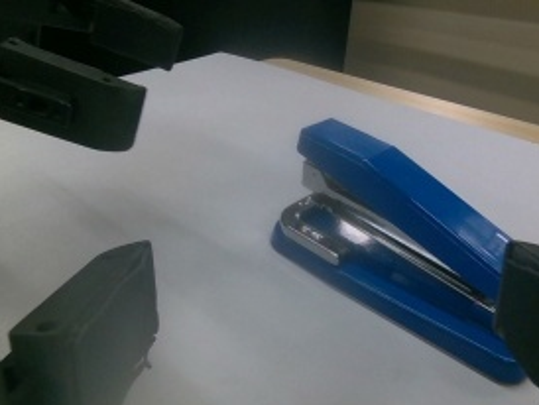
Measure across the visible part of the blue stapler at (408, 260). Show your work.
Actual size ≈ 6.1 cm
Endpoints: (378, 312), (451, 191)
Apparent size = √((451 - 378)² + (312 - 191)²) = 141 px
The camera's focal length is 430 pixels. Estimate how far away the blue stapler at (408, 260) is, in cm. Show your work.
Distance from the camera = focal length · actual size / apparent size = 430 · 6.1 / 141 = 18.6 cm
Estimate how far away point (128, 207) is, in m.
0.26
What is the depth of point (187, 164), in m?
0.31
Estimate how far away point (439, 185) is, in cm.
18.2
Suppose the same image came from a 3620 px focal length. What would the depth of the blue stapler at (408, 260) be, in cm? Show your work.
Distance from the camera = focal length · actual size / apparent size = 3620 · 6.1 / 141 = 156.6 cm
